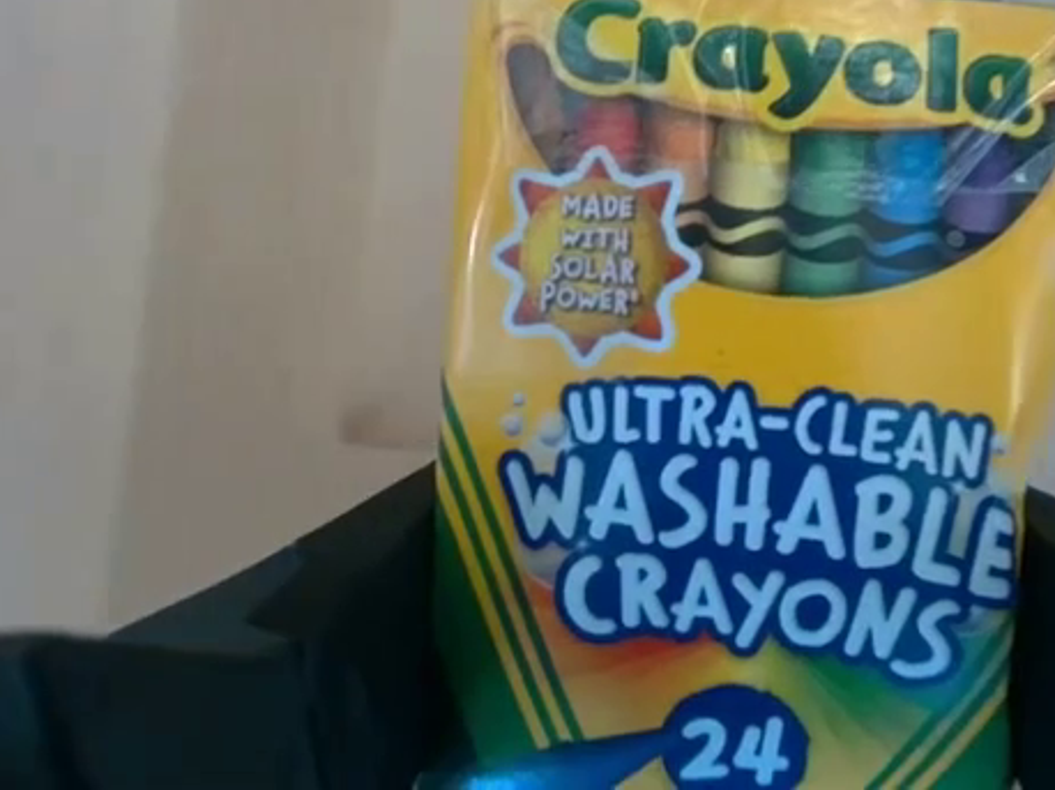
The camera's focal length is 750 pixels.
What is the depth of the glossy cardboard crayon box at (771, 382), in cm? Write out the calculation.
Real span ≈ 6.5 cm
Opposite edges: (448, 359), (1048, 403)
Apparent span = √((1048 - 448)² + (403 - 359)²) = 602 px
Distance = focal length × real span / apparent span = 750 × 6.5 / 602 = 8.1 cm
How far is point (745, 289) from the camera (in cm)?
8.0
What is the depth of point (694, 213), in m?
0.080
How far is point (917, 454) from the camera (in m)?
0.079
